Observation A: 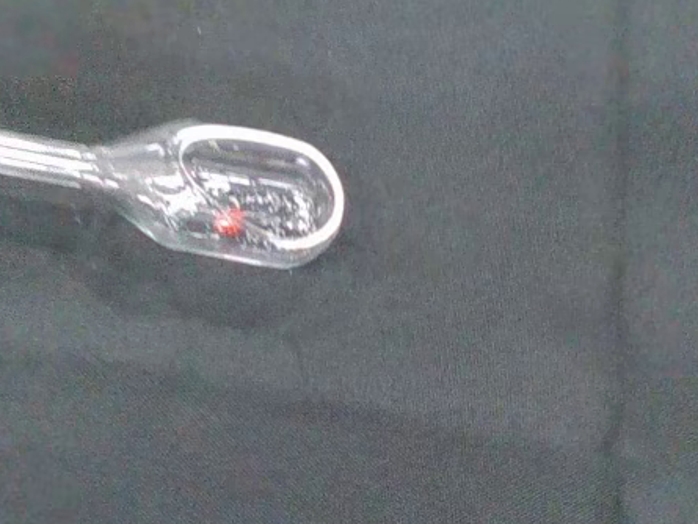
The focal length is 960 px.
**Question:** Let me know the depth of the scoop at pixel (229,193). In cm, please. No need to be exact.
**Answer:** Around 27 centimetres.

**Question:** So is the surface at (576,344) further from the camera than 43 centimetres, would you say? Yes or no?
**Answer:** No.

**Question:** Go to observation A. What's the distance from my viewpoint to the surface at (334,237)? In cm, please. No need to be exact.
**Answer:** Around 28 centimetres.

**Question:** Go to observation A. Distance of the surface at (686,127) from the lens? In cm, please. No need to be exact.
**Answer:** Around 31 centimetres.

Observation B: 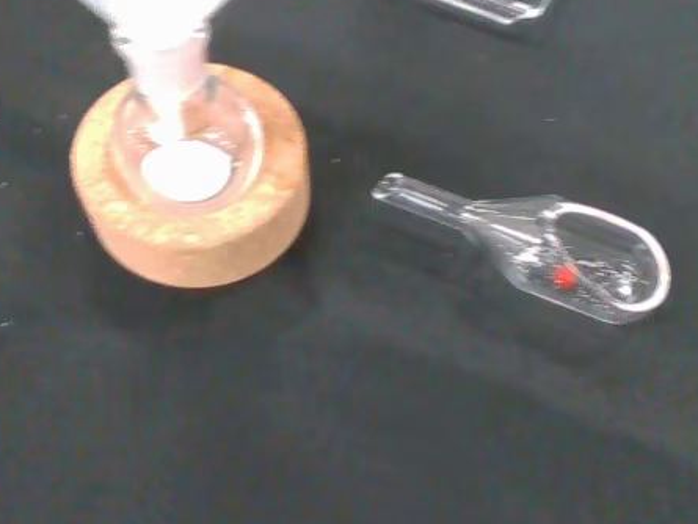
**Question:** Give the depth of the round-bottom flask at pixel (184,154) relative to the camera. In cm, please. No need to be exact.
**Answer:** Around 32 centimetres.

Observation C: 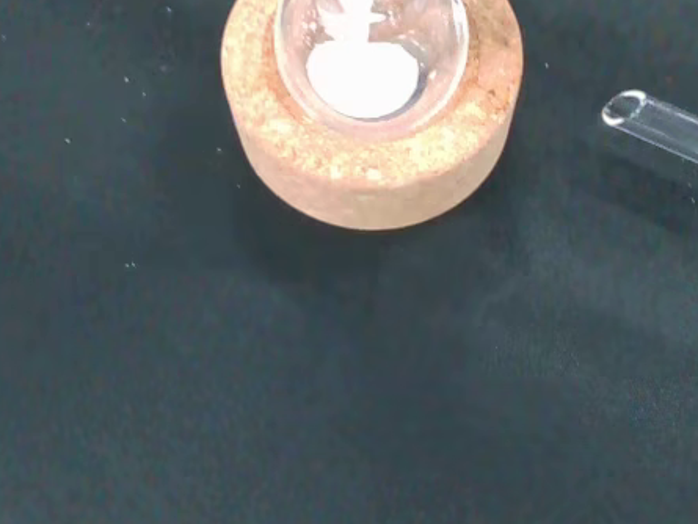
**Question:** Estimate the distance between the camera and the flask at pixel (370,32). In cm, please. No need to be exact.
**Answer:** Around 23 centimetres.

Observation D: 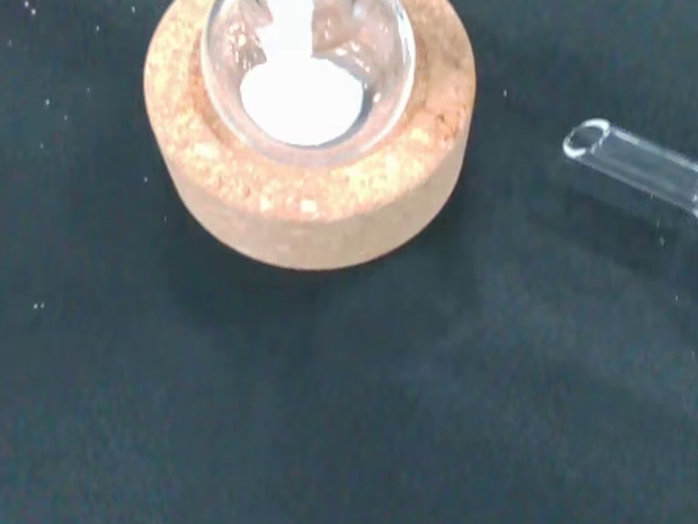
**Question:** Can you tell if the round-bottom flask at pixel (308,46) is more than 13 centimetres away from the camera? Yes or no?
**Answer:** Yes.

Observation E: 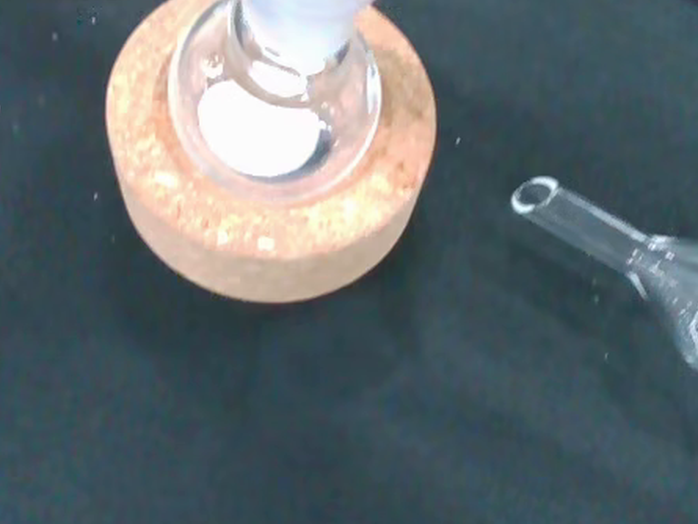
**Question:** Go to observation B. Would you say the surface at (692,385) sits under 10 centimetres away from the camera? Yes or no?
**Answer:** No.

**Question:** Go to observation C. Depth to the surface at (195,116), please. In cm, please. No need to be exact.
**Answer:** Around 28 centimetres.

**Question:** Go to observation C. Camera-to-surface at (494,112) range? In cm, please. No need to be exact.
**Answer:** Around 24 centimetres.

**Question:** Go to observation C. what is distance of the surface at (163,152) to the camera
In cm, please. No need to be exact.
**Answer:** Around 28 centimetres.

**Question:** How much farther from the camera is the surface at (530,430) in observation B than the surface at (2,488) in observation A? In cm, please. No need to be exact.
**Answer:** 8 centimetres.

